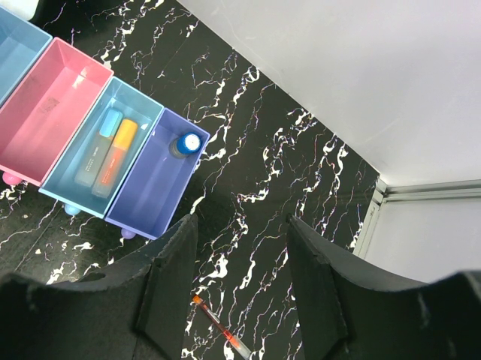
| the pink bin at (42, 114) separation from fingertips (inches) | 15.0 |
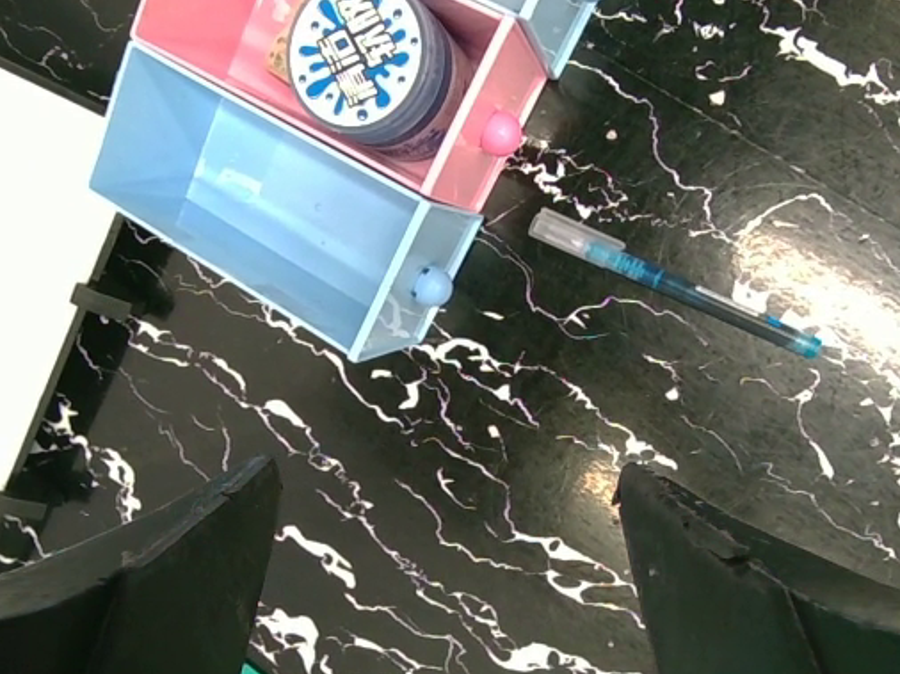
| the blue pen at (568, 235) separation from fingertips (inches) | 8.2 |
